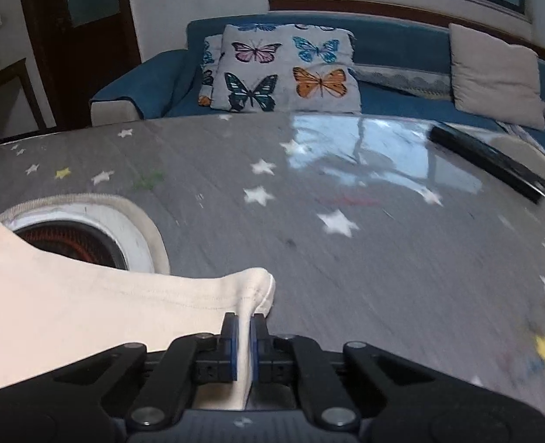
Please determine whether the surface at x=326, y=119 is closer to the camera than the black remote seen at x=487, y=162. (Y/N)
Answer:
N
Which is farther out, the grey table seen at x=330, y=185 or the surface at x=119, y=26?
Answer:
the surface at x=119, y=26
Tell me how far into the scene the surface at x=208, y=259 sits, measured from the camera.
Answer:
222 mm
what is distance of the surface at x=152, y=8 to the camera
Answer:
1488 mm
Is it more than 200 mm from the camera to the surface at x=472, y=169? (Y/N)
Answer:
Y
